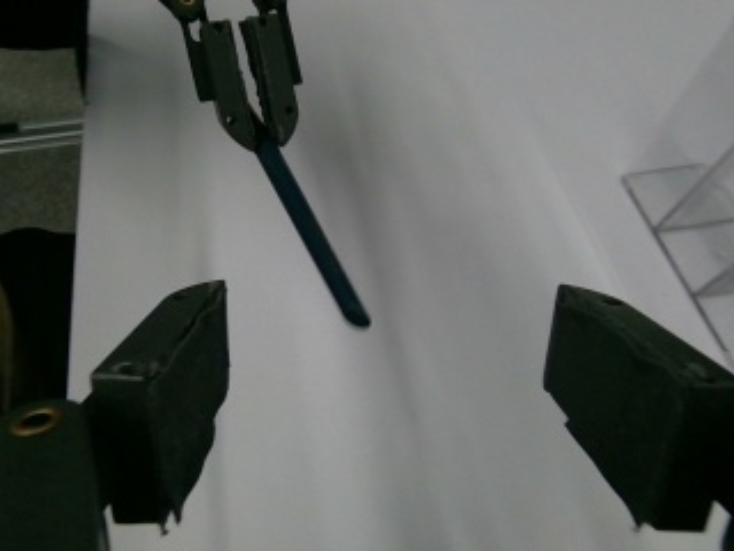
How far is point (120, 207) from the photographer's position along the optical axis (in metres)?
0.28

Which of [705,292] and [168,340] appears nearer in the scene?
[168,340]

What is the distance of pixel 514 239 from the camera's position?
10.91 inches

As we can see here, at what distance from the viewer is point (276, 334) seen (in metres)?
0.24

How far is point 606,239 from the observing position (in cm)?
28.0

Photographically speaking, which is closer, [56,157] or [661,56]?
[661,56]

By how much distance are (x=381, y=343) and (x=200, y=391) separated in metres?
0.17

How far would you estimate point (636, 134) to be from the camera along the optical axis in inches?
12.70

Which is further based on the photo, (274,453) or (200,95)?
(274,453)

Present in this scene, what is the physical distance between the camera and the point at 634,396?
0.08 meters

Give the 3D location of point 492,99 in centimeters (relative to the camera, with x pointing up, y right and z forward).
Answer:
(11.6, 8.2, 33.3)

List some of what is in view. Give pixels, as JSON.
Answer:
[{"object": "pencil", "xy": [313, 244]}]

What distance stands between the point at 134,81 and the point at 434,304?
0.820 ft

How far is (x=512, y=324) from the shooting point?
0.25m

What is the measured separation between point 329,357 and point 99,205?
0.16 metres

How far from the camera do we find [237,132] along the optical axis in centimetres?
15.7

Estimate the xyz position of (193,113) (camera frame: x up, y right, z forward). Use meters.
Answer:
(0.104, -0.112, 0.314)

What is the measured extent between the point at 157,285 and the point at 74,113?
1.09 metres
